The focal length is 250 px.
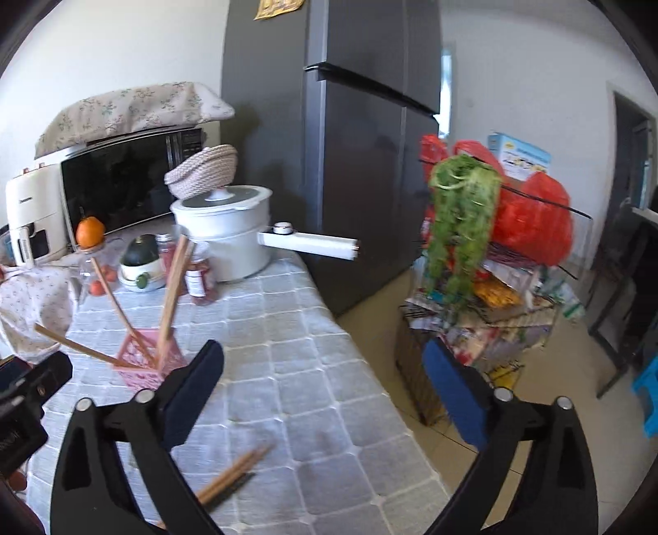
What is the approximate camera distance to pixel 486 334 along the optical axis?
37.7 cm

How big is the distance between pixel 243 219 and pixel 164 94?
18.10 inches

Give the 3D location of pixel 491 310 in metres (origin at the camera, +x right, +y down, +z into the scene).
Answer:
(0.256, 0.058, 0.324)

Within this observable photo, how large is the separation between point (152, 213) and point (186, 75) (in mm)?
635

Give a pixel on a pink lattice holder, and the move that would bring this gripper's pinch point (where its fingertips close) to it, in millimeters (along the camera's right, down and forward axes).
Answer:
[149, 362], offset (-225, 79, 123)

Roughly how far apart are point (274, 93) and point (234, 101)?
0.271 m

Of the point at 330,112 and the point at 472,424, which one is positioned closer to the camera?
the point at 472,424

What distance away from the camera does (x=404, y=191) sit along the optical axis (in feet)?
3.070

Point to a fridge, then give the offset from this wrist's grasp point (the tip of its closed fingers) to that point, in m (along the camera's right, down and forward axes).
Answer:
(350, 165), offset (0.070, -0.332, 0.526)

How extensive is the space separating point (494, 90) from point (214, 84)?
2.556 meters

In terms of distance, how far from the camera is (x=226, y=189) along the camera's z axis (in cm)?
52.7

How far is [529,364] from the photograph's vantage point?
2.162ft

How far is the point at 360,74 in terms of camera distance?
0.538m

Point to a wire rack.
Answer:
(485,288)

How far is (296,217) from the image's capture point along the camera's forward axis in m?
0.714

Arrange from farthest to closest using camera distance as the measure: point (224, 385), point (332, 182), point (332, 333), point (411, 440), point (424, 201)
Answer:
1. point (424, 201)
2. point (332, 182)
3. point (332, 333)
4. point (224, 385)
5. point (411, 440)

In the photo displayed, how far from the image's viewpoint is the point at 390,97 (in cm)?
68.8

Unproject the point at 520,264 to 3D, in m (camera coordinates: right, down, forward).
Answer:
(0.325, -0.014, 0.328)

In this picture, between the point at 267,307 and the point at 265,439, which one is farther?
the point at 267,307

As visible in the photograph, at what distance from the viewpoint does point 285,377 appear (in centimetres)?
33.7
